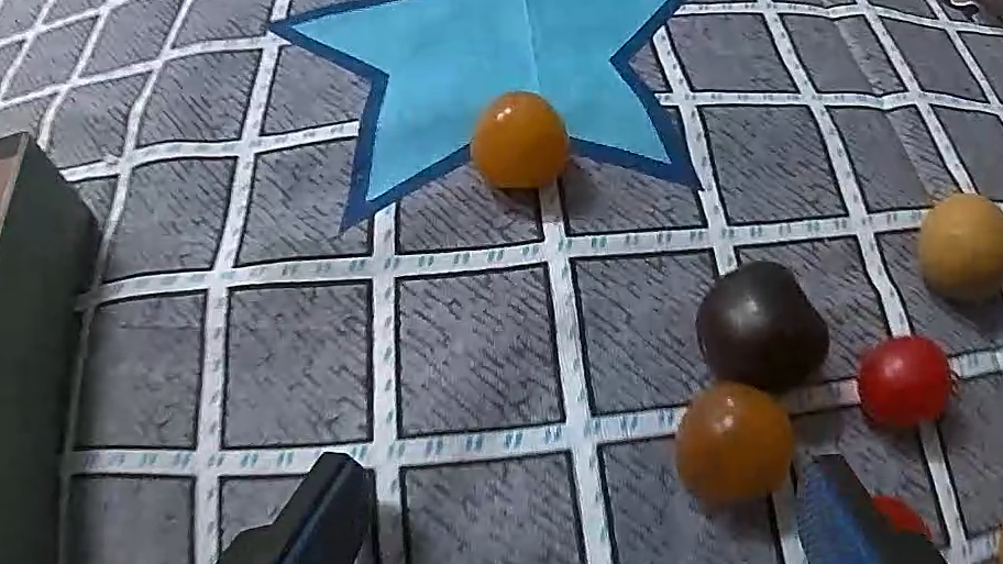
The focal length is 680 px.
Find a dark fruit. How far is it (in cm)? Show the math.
Location: (758, 323)
Opposite edges: (722, 276), (793, 384)
Span in the image = sqrt((793 - 722)^2 + (384 - 276)^2) = 129 px
Real span: about 2.6 cm
Depth = focal length * real span / span in the image = 680 * 2.6 / 129 = 13.7 cm
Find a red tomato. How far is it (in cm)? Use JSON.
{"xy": [904, 380], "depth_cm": 12.8}
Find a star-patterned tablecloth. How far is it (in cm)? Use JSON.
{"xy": [463, 365], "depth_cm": 13.8}
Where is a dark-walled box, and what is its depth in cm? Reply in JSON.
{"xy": [23, 323], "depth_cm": 11.4}
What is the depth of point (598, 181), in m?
0.164
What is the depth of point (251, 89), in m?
0.174
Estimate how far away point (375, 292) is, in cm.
14.6
